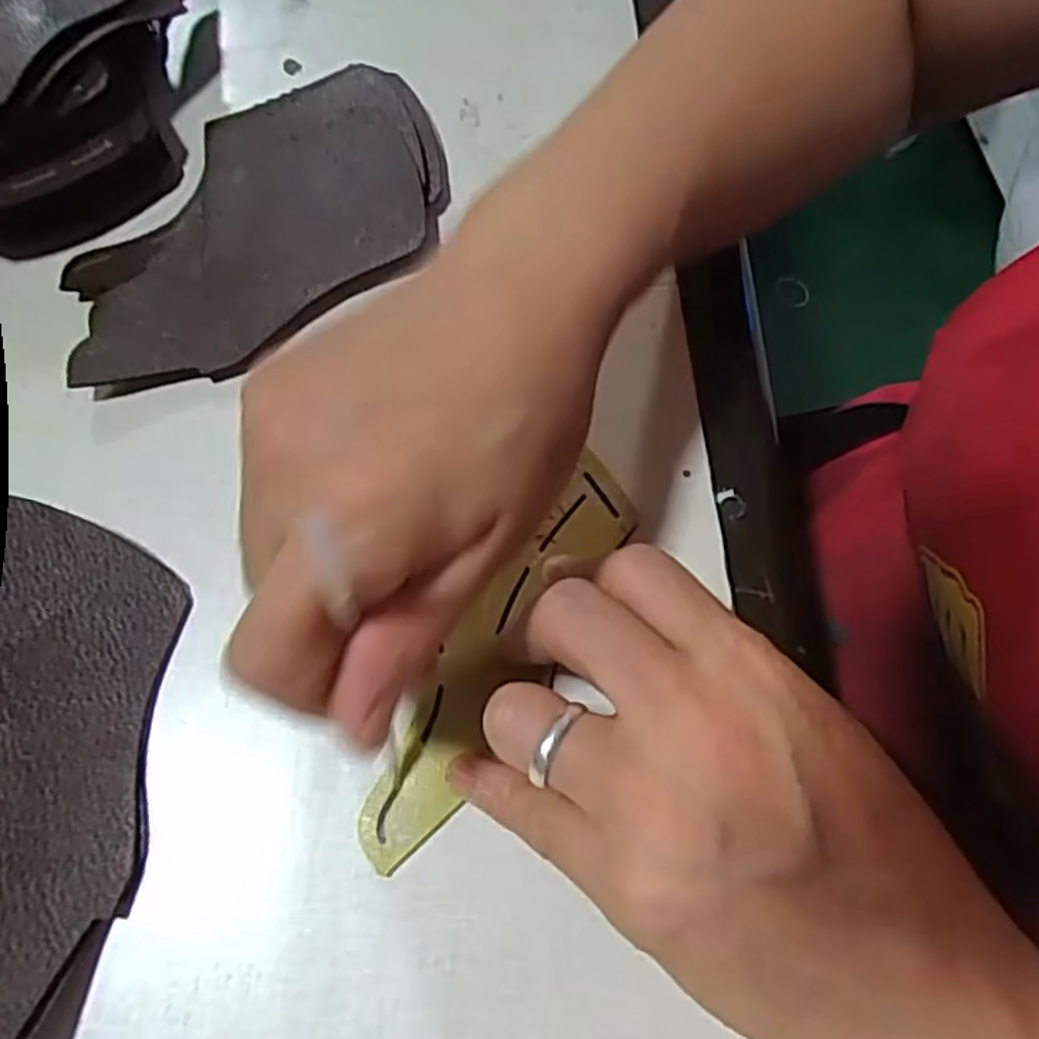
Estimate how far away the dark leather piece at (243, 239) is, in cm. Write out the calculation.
Edge pixels: (67, 369), (439, 135)
Physical span ≈ 16.8 cm
Span in pixels = sqrt((439 - 67)^2 + (369 - 135)^2) = 439 px
Focal length ≈ 800 px
Distance = focal length * physical span / span in pixels = 800 * 16.8 / 439 = 30.6 cm
